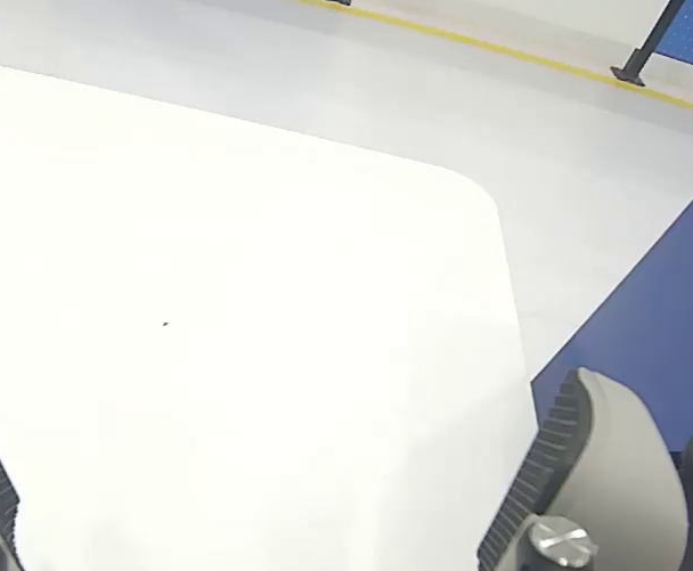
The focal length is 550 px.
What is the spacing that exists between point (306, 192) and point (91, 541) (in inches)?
12.45

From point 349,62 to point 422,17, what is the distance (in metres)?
0.706

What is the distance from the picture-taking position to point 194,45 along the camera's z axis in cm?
237.3

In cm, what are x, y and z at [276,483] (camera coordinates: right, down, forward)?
(-3.0, 10.0, 26.5)

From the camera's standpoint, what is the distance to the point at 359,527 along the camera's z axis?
0.856 ft

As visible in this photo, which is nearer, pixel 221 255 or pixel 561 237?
pixel 221 255

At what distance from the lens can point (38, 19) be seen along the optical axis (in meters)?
2.237

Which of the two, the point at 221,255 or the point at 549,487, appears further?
the point at 221,255

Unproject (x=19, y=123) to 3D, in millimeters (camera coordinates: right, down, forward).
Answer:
(-257, -134, 425)

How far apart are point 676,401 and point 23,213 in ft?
1.271

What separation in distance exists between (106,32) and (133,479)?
2489 mm

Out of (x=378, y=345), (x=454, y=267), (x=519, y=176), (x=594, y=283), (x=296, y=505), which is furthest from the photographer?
(x=519, y=176)

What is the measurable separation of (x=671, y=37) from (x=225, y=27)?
199.5cm

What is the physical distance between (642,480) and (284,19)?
2.940 meters

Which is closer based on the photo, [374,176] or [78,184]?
[78,184]

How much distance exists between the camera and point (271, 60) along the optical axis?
241.3 centimetres

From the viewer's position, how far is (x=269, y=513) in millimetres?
252

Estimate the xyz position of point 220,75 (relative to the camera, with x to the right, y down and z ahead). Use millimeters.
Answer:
(-467, -808, 2221)

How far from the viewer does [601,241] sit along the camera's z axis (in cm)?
200.8

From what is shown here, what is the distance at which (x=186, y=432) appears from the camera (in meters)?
0.271

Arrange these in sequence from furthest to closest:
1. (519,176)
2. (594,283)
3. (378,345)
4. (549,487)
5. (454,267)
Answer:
(519,176), (594,283), (454,267), (378,345), (549,487)

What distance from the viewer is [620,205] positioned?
7.271 feet

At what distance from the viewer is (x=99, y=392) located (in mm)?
273
